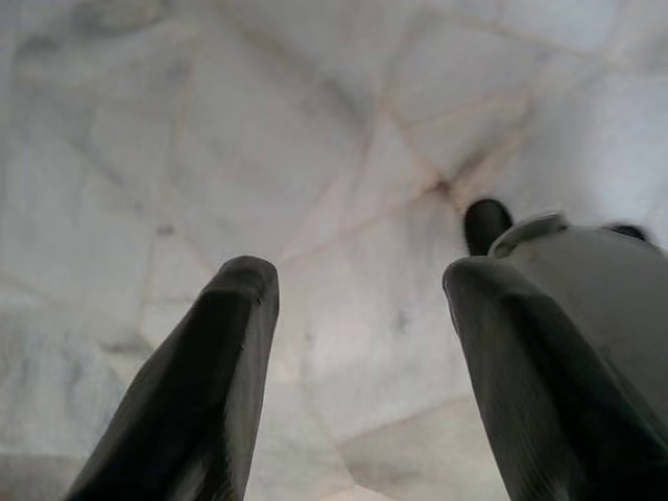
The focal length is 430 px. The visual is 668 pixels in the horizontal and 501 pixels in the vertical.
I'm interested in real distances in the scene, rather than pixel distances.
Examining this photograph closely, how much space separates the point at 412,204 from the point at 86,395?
2.377 ft

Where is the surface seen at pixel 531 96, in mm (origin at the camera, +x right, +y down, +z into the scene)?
(259, -205, 563)

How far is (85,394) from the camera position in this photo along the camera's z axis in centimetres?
82.6

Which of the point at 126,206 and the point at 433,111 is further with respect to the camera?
the point at 126,206

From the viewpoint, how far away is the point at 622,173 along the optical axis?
21.98 inches

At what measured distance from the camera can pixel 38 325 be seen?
821mm

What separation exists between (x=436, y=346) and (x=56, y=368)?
0.725 m

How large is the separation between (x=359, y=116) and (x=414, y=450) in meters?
0.526

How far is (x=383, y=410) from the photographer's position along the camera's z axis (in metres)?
0.680

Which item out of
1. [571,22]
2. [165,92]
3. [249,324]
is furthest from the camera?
[165,92]

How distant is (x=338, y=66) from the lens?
60.3 cm

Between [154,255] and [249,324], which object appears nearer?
[249,324]

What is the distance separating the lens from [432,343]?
0.645m

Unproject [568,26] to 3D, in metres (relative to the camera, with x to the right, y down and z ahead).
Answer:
(0.296, -0.287, 0.542)

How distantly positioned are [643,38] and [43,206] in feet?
3.251

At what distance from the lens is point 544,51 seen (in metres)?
0.551

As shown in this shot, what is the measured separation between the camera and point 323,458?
2.349 feet

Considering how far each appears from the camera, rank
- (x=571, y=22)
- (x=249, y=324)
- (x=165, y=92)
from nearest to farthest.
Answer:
1. (x=249, y=324)
2. (x=571, y=22)
3. (x=165, y=92)

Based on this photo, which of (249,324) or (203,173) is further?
(203,173)

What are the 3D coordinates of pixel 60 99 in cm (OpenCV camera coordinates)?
(-50.6, -27.5, 77.2)

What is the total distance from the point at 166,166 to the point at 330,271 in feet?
1.041

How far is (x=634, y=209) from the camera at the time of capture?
22.13 inches

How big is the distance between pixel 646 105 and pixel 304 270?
51.2 centimetres
